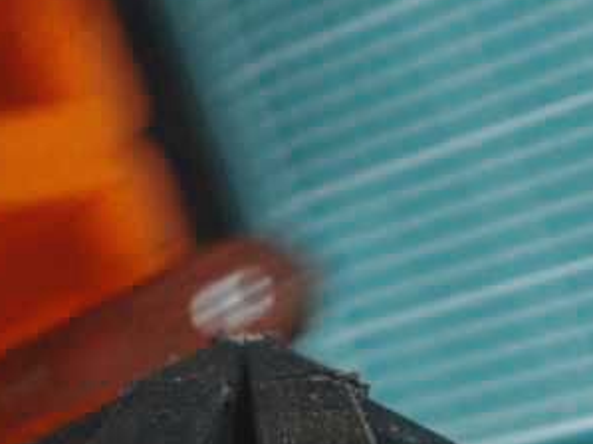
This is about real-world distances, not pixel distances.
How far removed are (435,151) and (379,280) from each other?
0.049 metres

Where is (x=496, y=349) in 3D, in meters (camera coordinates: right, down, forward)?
(0.068, 0.043, 0.426)

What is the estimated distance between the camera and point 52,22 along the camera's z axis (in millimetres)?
333

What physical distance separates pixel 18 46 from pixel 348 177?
144mm

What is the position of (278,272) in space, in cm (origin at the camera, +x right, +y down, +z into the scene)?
(-0.4, 1.0, 26.1)

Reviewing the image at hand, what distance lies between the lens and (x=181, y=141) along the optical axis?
47.5 cm

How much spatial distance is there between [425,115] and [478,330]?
0.246ft

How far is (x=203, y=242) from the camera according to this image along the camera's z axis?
0.472m

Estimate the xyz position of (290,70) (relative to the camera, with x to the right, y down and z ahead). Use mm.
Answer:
(-2, -54, 455)

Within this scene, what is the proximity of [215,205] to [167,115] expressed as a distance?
0.039 meters

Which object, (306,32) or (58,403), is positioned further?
(306,32)

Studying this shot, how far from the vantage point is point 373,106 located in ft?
1.449

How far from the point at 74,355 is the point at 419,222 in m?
0.174

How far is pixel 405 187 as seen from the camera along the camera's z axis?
43.8 centimetres

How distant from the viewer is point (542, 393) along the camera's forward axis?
420 mm

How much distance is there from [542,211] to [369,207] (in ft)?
0.200

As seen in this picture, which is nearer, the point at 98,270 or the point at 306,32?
the point at 98,270

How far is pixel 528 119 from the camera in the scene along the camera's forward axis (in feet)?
1.374

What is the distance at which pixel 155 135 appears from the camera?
47.9 cm

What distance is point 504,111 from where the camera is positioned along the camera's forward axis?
0.422m

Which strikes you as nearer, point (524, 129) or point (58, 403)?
point (58, 403)
